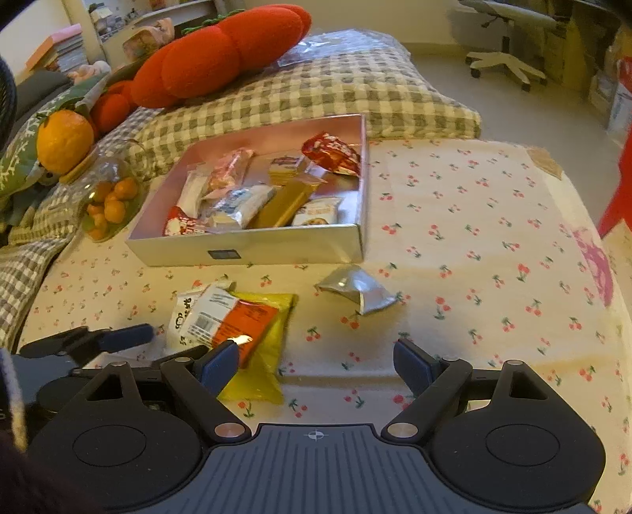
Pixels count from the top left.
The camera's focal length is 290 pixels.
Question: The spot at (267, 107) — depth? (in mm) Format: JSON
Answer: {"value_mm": 366}

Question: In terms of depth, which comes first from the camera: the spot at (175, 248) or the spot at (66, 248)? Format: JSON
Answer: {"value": "spot at (175, 248)"}

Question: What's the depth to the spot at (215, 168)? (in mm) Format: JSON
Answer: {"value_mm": 336}

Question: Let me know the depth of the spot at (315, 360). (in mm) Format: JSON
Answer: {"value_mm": 203}

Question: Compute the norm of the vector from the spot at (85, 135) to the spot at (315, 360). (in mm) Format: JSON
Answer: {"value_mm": 426}

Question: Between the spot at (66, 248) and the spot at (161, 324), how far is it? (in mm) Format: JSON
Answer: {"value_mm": 332}

